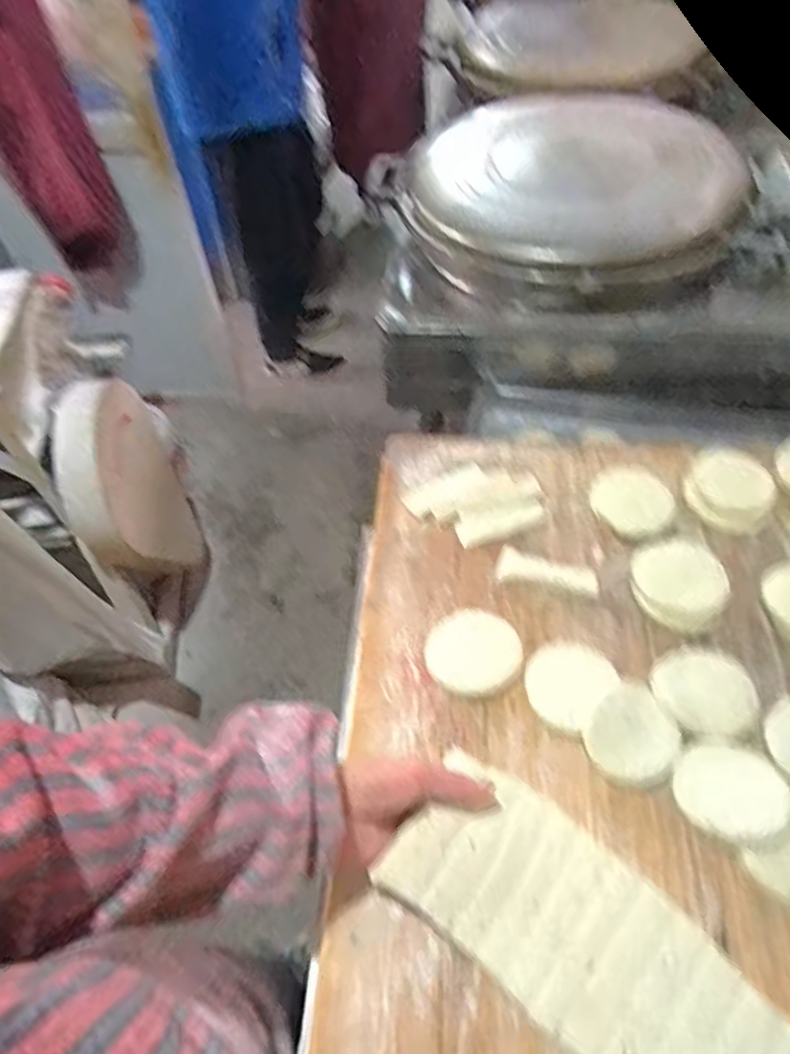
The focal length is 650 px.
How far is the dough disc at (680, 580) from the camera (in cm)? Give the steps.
Edges: (630, 586), (730, 586)
True size ≈ 9.1 cm
Apparent size = 730 - 630 = 100 px
Distance = focal length * true size / apparent size = 650 * 9.1 / 100 = 59.1 cm
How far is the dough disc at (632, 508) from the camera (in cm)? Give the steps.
Edges: (589, 503), (676, 503)
True size ≈ 8.8 cm
Apparent size = 676 - 589 = 87 px
Distance = focal length * true size / apparent size = 650 * 8.8 / 87 = 65.7 cm
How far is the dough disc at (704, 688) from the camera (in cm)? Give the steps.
Edges: (652, 692), (757, 692)
True size ≈ 8.5 cm
Apparent size = 757 - 652 = 105 px
Distance = focal length * true size / apparent size = 650 * 8.5 / 105 = 52.6 cm
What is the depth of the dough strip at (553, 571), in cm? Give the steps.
Edges: (496, 562), (598, 581)
True size ≈ 9.7 cm
Apparent size = sqrt((598 - 496)^2 + (581 - 562)^2) = 104 px
Distance = focal length * true size / apparent size = 650 * 9.7 / 104 = 60.6 cm
